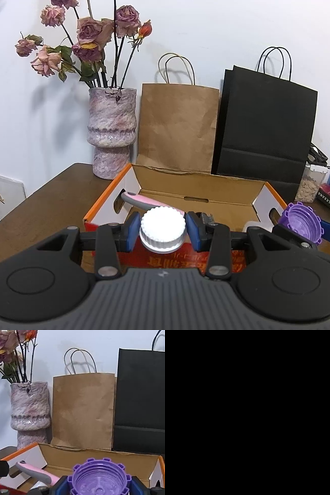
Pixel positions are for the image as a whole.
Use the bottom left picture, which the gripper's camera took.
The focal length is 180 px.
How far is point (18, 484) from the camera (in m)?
0.359
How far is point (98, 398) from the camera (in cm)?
49.3
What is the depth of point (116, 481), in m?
0.146
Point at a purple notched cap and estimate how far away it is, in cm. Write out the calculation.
Location: (98, 487)
Opposite edges: (69, 485), (129, 484)
Apparent size = sqrt((129 - 69)^2 + (485 - 484)^2) = 60 px
True size ≈ 4.6 cm
Distance from the camera = focal length * true size / apparent size = 180 * 4.6 / 60 = 13.8 cm
